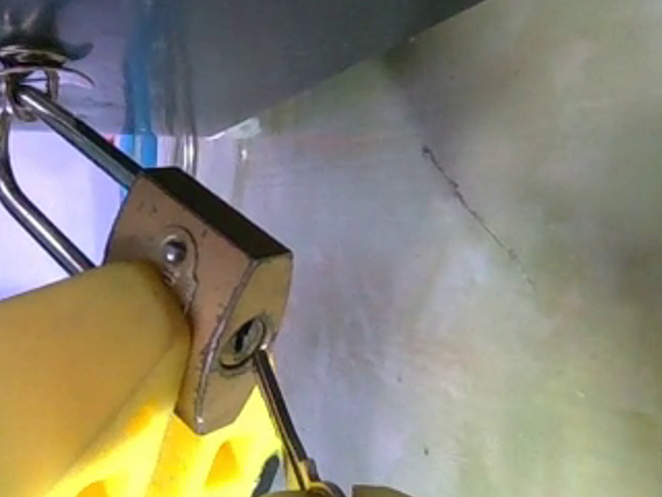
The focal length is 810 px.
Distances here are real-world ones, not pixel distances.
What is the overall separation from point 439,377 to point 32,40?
8.9 cm

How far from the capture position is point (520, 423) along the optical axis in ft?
0.397

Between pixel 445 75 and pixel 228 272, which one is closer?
pixel 228 272

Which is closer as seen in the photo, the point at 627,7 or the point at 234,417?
the point at 627,7

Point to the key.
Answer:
(294, 442)

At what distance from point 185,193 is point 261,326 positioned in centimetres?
2.1

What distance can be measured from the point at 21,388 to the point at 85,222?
626 millimetres

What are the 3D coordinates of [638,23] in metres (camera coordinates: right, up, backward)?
(0.035, 0.026, -0.092)

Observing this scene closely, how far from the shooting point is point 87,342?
0.351 ft

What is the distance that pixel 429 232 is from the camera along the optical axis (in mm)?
144

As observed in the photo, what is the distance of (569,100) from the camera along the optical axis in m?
0.104

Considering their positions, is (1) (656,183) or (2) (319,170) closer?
(1) (656,183)

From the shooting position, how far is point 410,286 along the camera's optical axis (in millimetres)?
152

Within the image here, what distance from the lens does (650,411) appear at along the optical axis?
0.311ft

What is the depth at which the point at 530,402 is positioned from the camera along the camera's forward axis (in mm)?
118

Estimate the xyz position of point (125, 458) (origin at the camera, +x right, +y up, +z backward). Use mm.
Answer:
(-28, -28, -108)

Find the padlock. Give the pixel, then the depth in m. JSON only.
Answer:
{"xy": [207, 280], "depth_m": 0.107}

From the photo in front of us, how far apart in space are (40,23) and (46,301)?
1.65 inches

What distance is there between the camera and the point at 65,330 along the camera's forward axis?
0.108 meters
